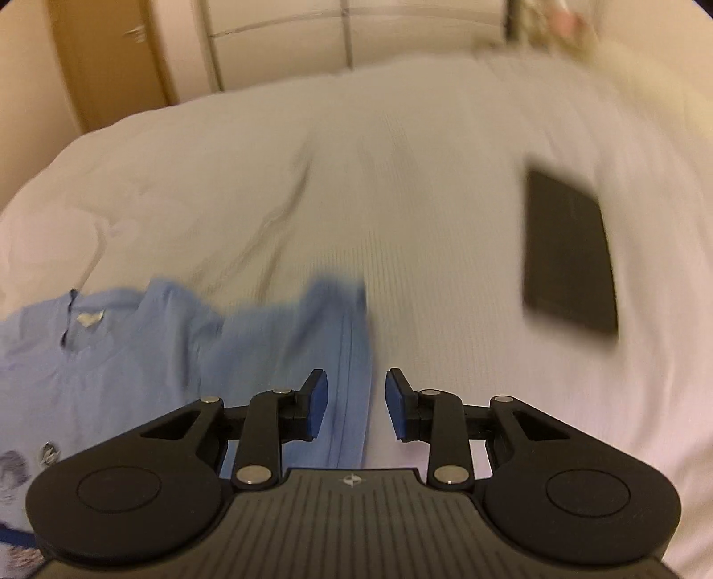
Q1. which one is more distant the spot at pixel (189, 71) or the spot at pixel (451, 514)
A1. the spot at pixel (189, 71)

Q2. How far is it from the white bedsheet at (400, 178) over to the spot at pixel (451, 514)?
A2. 0.243 meters

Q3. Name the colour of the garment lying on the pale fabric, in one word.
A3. Blue

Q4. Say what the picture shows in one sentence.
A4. A black two-fingered gripper is held above a pale cloth-covered surface with a crumpled blue garment and a dark rectangular object on it.

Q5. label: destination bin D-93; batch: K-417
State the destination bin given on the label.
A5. The destination bin is D-93.

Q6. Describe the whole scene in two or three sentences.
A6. A black gripper with two fingers reaches in from the bottom of the view over a surface covered in pale, wrinkled fabric. A light blue garment lies crumpled on the left, and a flat, dark rectangular object rests on the right. In the blurry background there is a brown door and some pale panels.

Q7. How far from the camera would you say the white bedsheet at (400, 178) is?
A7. 0.249 meters

